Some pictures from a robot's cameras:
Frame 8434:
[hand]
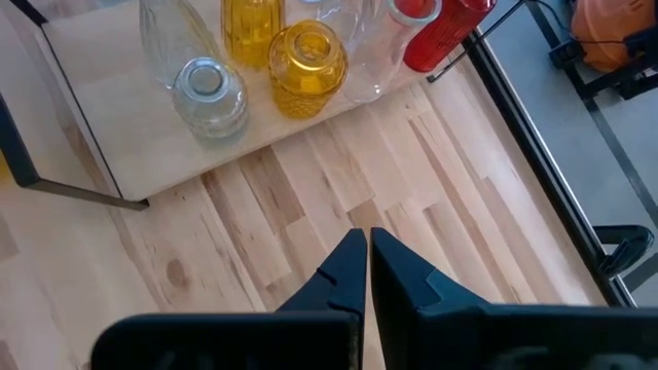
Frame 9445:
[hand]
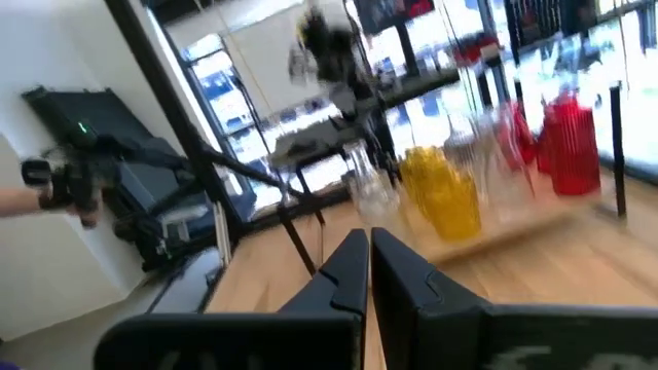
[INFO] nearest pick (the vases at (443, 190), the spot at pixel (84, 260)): vases at (443, 190)
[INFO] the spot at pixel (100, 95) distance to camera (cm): 249.9
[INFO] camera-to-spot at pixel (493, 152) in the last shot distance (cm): 41.7
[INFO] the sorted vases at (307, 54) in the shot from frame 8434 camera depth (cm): 27.8
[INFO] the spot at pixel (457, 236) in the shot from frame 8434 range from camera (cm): 43.6
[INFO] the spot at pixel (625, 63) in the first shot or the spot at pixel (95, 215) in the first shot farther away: spot at pixel (625, 63) in the first shot
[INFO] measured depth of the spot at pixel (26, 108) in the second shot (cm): 210.2
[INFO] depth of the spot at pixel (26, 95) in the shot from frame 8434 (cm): 35.2
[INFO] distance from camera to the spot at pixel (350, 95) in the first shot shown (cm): 37.4
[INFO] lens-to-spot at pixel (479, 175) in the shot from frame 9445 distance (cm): 50.6
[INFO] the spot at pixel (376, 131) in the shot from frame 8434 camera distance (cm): 43.6
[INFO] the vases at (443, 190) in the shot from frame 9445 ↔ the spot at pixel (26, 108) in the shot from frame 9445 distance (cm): 273.7
